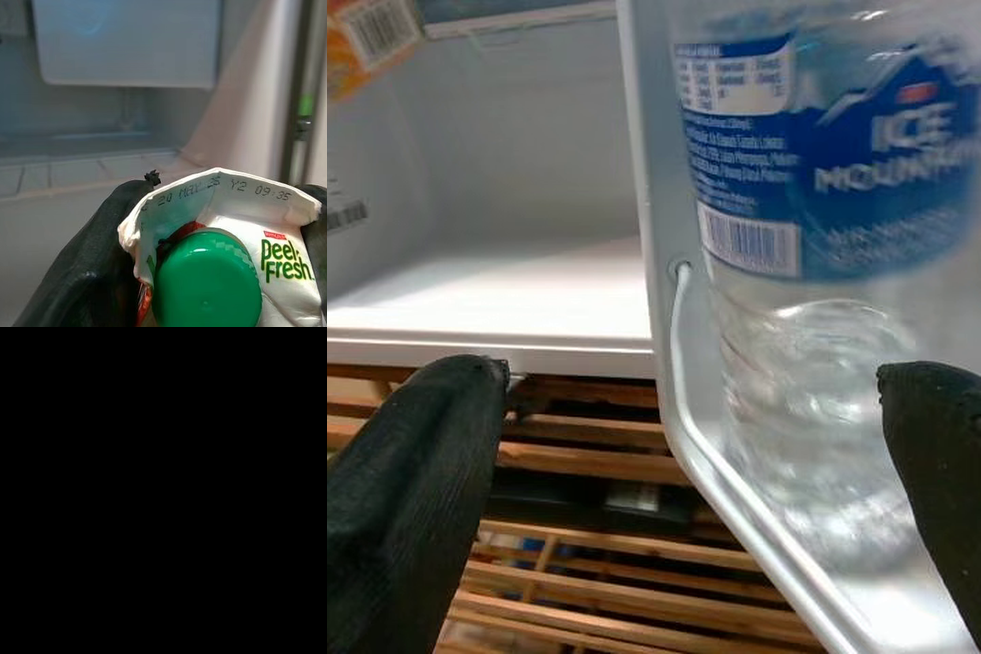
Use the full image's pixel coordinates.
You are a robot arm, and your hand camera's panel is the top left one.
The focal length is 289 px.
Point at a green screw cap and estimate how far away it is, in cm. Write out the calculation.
Location: (219, 271)
Edge pixels: (154, 281), (258, 281)
Apparent size = 258 - 154 = 104 px
True size ≈ 2.4 cm
Depth = focal length · true size / apparent size = 289 · 2.4 / 104 = 6.7 cm
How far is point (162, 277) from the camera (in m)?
0.066
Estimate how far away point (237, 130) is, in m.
0.323
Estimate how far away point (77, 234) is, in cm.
6.5
